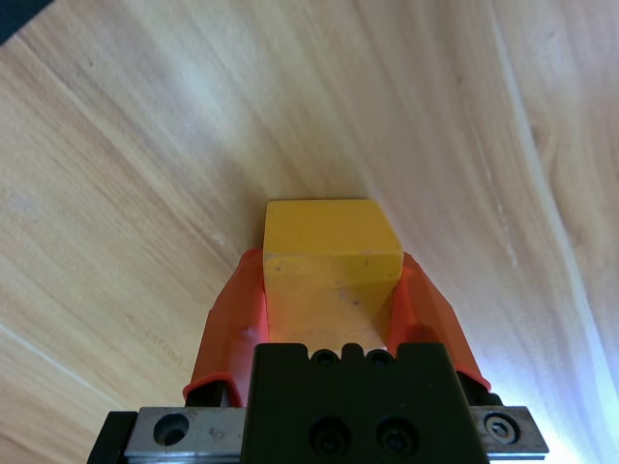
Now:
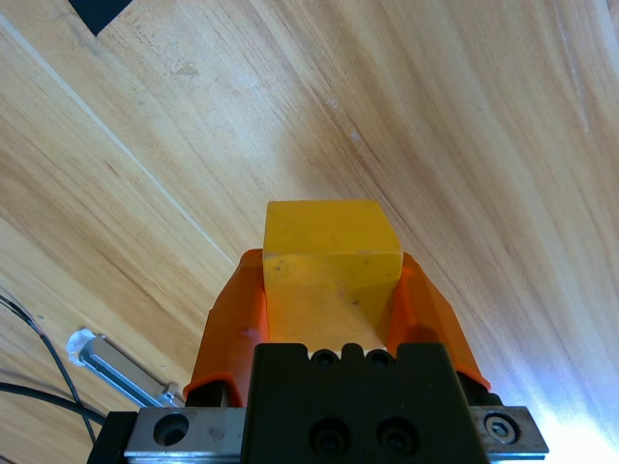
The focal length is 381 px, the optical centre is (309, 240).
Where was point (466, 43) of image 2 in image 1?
[380, 179]
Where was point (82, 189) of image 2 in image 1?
out of view
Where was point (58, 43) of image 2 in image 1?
out of view
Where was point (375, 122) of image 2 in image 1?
hidden
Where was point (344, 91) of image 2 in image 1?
[233, 227]
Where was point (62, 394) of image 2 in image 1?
out of view
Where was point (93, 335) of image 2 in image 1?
out of view
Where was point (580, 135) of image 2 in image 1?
[510, 271]
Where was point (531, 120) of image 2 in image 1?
[457, 256]
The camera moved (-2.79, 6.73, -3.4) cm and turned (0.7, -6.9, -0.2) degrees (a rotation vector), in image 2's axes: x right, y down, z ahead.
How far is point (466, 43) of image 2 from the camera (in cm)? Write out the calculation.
Same point in image 1: (380, 179)
Lens distortion: small
Corrected for the turn = (380, 179) rotated by (-0.7, 6.9, 0.2) degrees = (429, 182)
Shift in y = 182 - 43 = 139 px
Pixels from centre = 182 - 240 = -58 px
Depth = (focal length · move down - pixels from centre · move ahead) / shift = (381 · 6.73 - (-58) · (-3.4)) / 139 = (2564.13 - 197.2) / 139 = 2366.93 / 139 = 17.0 cm
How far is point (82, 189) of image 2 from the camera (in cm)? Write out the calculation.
Same point in image 1: out of view, so can't triangulate
Depth by eye ≈ 20.7 cm
